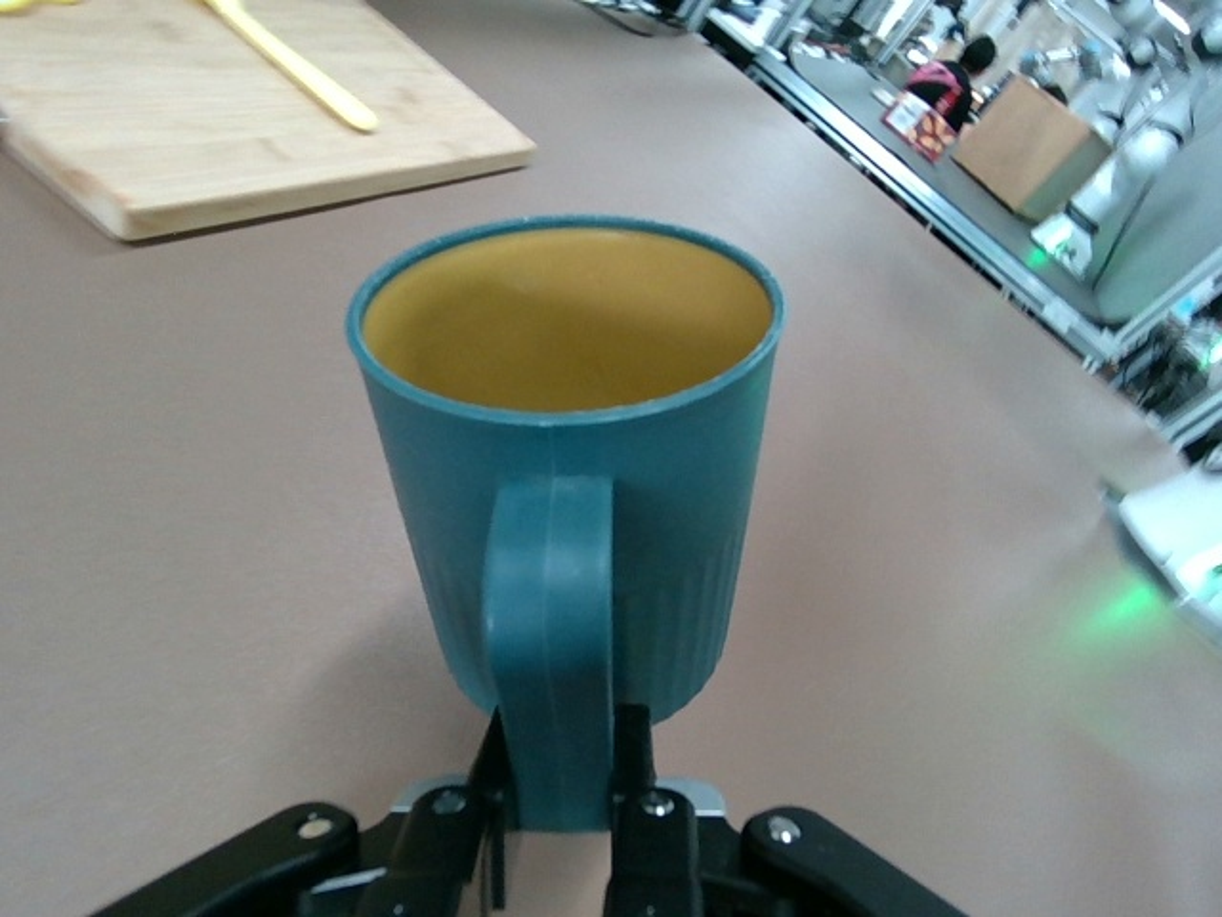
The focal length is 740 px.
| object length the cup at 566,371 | 10.7 centimeters |
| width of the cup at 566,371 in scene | 6.4 centimeters |
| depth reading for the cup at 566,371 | 16.9 centimeters |
